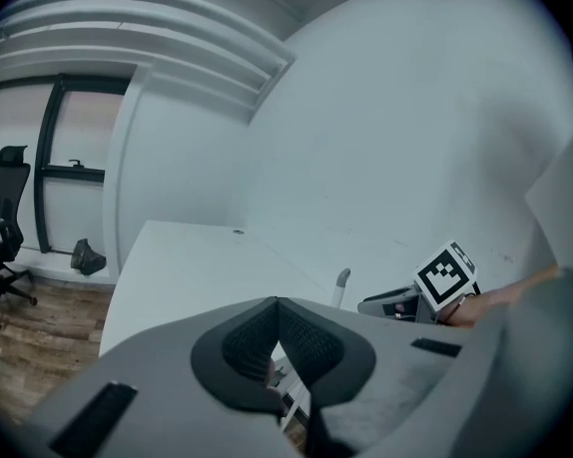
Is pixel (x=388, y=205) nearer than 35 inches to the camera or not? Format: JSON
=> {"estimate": true}
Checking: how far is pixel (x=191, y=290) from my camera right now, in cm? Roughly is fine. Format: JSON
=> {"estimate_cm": 33}
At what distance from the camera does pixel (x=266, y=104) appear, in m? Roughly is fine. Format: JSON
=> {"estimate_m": 0.98}
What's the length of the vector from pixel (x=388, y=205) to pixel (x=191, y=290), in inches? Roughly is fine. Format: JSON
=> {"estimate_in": 23}
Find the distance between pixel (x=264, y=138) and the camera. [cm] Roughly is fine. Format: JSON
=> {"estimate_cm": 94}
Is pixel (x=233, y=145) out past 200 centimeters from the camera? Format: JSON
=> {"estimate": false}
